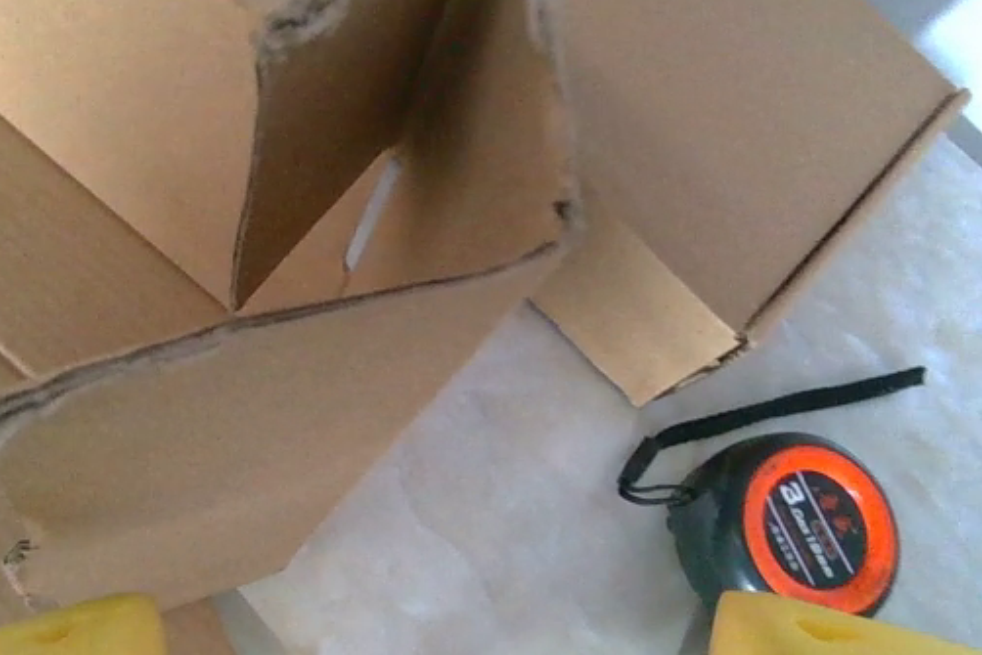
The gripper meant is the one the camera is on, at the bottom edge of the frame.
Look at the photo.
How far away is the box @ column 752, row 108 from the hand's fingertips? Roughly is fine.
About 20 cm
